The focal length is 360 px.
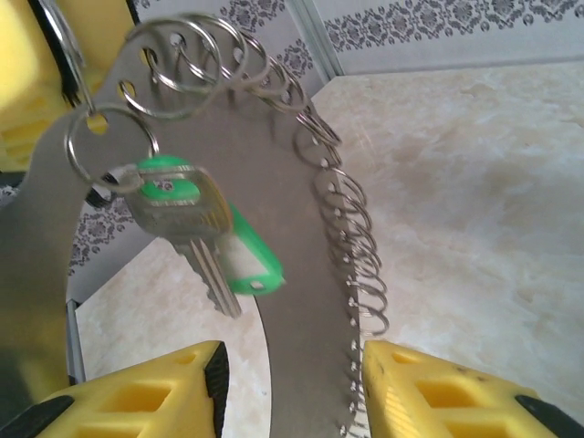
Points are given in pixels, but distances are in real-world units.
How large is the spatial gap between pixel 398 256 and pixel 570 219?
0.487ft

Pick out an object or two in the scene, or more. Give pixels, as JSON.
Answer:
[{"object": "key", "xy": [173, 193]}]

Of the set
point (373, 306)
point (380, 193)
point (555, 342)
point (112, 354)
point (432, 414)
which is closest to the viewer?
point (432, 414)

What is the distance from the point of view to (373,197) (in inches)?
17.60

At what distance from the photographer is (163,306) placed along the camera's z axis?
19.96 inches

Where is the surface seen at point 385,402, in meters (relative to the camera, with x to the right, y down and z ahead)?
(0.019, 0.037, 0.073)

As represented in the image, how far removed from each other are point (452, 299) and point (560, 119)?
0.812 ft

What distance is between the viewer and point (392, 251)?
37.3 cm

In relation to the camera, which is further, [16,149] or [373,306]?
[373,306]

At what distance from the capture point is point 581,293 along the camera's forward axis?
259mm

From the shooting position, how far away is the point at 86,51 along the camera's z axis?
7.1 centimetres

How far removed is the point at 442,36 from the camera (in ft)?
1.92

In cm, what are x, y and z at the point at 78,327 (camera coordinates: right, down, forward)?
(-35.2, 17.2, 58.7)

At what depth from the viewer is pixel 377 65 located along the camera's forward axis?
73.4cm

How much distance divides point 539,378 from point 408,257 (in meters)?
0.15

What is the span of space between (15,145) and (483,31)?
24.74 inches

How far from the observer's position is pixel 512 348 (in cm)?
25.6

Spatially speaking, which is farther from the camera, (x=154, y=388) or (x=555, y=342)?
(x=555, y=342)
